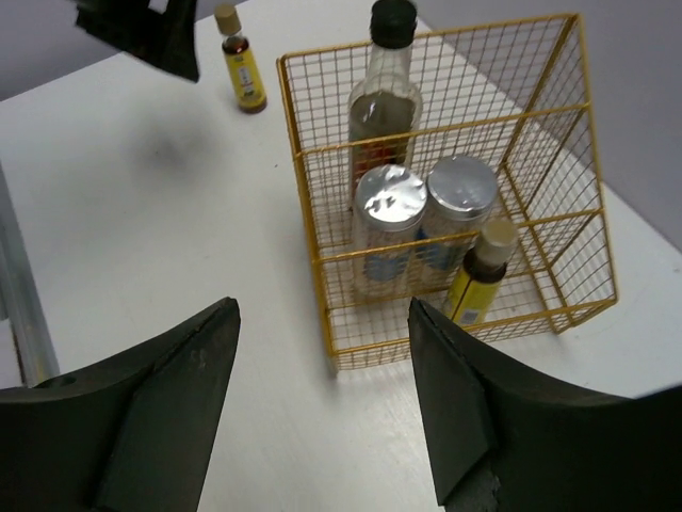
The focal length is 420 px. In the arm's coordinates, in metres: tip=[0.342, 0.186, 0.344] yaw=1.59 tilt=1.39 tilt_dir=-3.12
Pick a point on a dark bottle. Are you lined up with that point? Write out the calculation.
Dark bottle: at (385, 104)
Spot straight below the gripper: (341, 427)
Gap right in the picture ≈ 0.039 m
Gap up in the picture ≈ 0.216 m
Picture right, in the arm's axes = (cos(yaw), sin(yaw)) = (cos(1.59), sin(1.59)) = (-0.019, 1.000)
Picture up, in the arm's axes = (-sin(yaw), cos(yaw)) = (-1.000, -0.019)
Move = gap right × picture right + gap up × picture up = 0.039 × (-0.019, 1.000) + 0.216 × (-1.000, -0.019) = (-0.217, 0.035) m
Goal = tip + move = (0.342, 0.186) + (-0.217, 0.035) = (0.125, 0.221) m
Length of the move = √((-0.217)² + 0.035²) = 0.220 m
Lined up (within 0.02 m)? 0.220 ≥ 0.02, so no
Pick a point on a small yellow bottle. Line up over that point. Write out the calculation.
Small yellow bottle: at (480, 276)
Spot straight below the gripper: (341, 427)
Gap right in the picture ≈ 0.118 m
Gap up in the picture ≈ 0.099 m
Picture right, in the arm's axes = (cos(yaw), sin(yaw)) = (cos(1.59), sin(1.59)) = (-0.019, 1.000)
Picture up, in the arm's axes = (-sin(yaw), cos(yaw)) = (-1.000, -0.019)
Move = gap right × picture right + gap up × picture up = 0.118 × (-0.019, 1.000) + 0.099 × (-1.000, -0.019) = (-0.101, 0.116) m
Goal = tip + move = (0.342, 0.186) + (-0.101, 0.116) = (0.241, 0.302) m
Length of the move = √((-0.101)² + 0.116²) = 0.154 m
Lined up already (within 0.02 m)? 0.154 ≥ 0.02, so no
